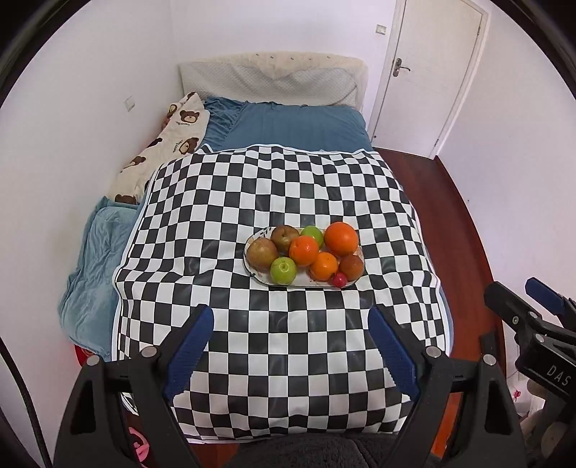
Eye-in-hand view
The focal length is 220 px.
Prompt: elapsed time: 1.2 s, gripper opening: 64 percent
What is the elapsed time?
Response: The elapsed time is 1.2 s.

Prompt: Which is nearer in depth, the spot at (282,280) or the spot at (414,137)?
Response: The spot at (282,280).

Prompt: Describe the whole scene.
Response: A black and white checkered cloth is spread over what looks like a bed, with a plate of round fruit-like items in orange, green, brown and red on it. Blue bedding and a cream fabric with brown patches lie around the cloth, and a white door stands at the back right above a reddish-brown floor. Dark gripper parts with blue pads reach in from the lower left and right.

Prompt: How much more depth does the bed at (288,122) have than the checkered cloth at (252,202)?
Response: My estimate is 83cm.

Prompt: what is distance of the spot at (298,147) to the camera
Response: Depth: 122cm.

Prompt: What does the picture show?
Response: It shows a wide-angle view of a plate of colorful round fruit on a black and white checkered cloth in a bedroom, with gripper parts at the edges.

Prompt: Estimate depth: the spot at (400,238).
Response: That's 52cm.

